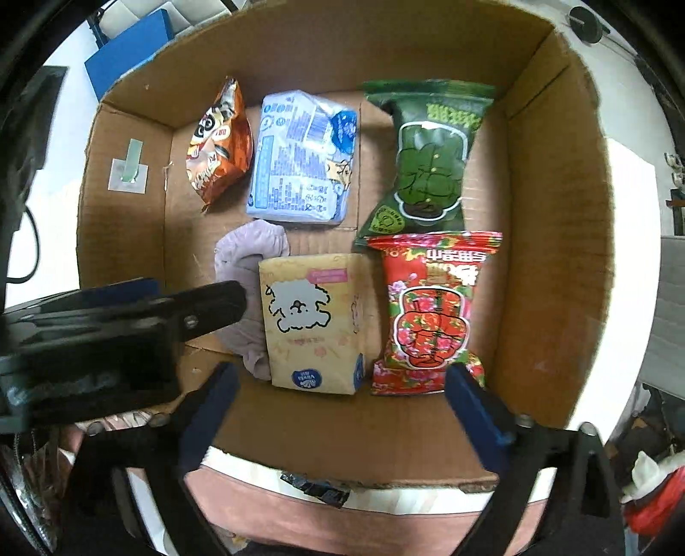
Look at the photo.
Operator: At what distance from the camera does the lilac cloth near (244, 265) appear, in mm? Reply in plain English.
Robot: The z-distance from the camera to the lilac cloth near (244, 265) is 159 mm.
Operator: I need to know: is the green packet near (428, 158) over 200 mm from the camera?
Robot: nope
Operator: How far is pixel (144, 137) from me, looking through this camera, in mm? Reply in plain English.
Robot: The camera sees pixel (144, 137) at a depth of 155 mm.
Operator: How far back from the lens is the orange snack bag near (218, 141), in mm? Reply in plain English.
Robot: The camera sees the orange snack bag near (218, 141) at a depth of 136 mm.
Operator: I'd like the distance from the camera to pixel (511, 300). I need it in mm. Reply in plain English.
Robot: In camera coordinates, pixel (511, 300) has a depth of 165 mm.
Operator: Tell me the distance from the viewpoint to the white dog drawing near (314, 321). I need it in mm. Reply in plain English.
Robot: The white dog drawing near (314, 321) lies at roughly 154 mm from the camera.
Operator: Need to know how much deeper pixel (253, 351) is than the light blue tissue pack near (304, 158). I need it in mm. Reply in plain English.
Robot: Taking the light blue tissue pack near (304, 158) as the reference, pixel (253, 351) is farther away by 28 mm.
